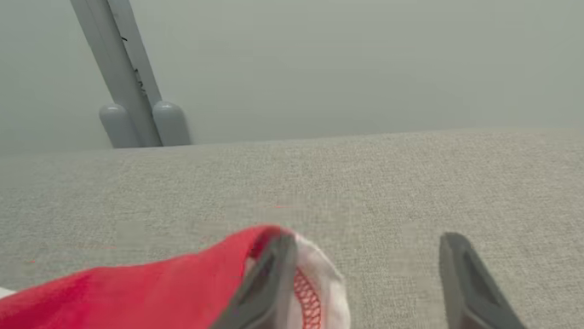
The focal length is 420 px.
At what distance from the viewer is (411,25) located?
1.781ft

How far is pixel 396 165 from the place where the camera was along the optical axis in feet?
0.911

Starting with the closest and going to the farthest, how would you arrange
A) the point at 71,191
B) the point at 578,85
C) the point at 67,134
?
the point at 71,191 → the point at 578,85 → the point at 67,134

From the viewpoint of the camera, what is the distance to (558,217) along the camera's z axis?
0.219 metres

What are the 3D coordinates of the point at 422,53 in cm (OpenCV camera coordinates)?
(17.5, -15.0, 56.4)

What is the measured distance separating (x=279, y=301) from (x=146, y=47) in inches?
21.89

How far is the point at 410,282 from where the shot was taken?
0.619 ft

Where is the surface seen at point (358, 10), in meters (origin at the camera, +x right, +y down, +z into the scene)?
(0.083, -0.191, 0.537)

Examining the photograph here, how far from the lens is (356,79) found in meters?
0.593

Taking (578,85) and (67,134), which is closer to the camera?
(578,85)

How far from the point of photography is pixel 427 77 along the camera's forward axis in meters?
0.585

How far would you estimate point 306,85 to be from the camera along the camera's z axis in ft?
1.981

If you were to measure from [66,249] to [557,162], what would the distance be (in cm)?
30.4

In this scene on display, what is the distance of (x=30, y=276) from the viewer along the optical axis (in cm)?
21.4

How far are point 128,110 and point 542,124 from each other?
2.034ft

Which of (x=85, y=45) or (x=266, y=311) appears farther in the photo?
(x=85, y=45)

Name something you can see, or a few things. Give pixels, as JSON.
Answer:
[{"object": "lifted white-trimmed hem", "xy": [318, 301]}]

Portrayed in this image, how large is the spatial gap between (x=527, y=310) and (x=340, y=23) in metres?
0.452
